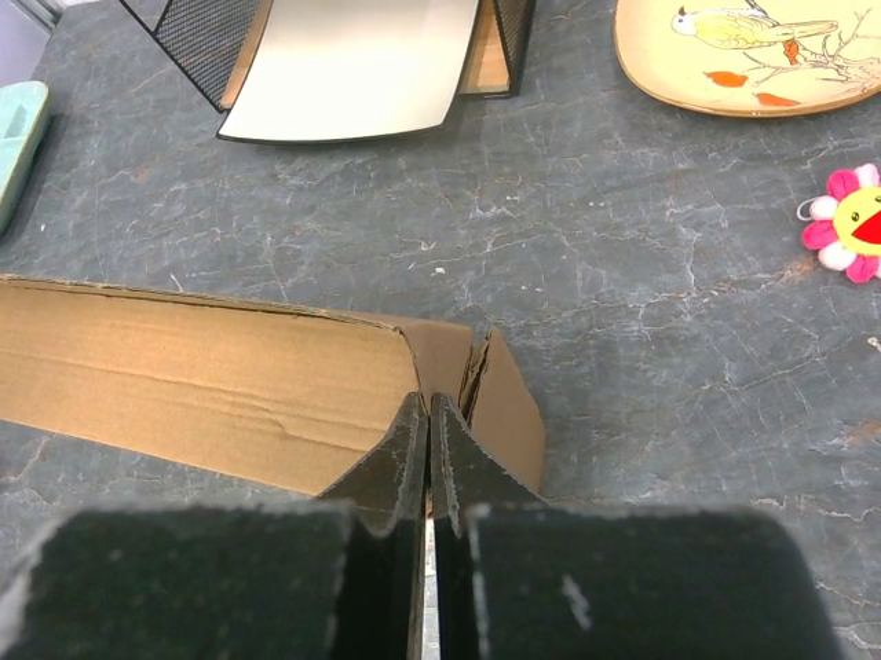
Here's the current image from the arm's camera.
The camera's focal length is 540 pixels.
If the flower toy were knocked straight sideways toward the closer of the photo's left and right edges, which edge would it head for, left or right?
A. right
B. left
A
Suppose the flower toy were carried across to the other side of the gripper. Would the gripper then be to the right of it, as the camera sees it?
A. no
B. yes
B
To centre the cardboard at pixel (267, 392) in a zoomed-in view, which direction should the view window pan, right or left?
A. left
B. right
A
